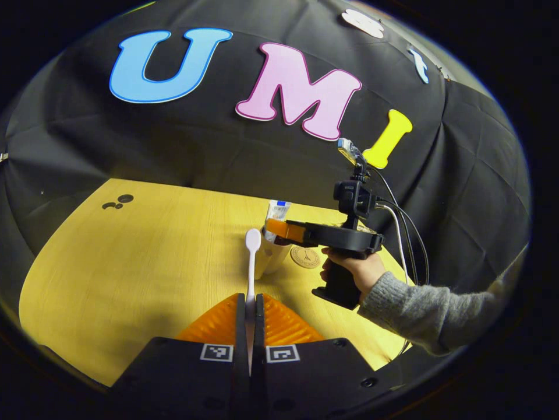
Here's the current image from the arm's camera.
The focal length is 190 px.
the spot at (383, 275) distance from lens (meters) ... 0.20
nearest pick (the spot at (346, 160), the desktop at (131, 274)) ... desktop at (131, 274)
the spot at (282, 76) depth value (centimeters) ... 39
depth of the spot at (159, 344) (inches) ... 2
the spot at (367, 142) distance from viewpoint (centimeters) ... 60
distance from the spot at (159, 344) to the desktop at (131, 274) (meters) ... 0.31
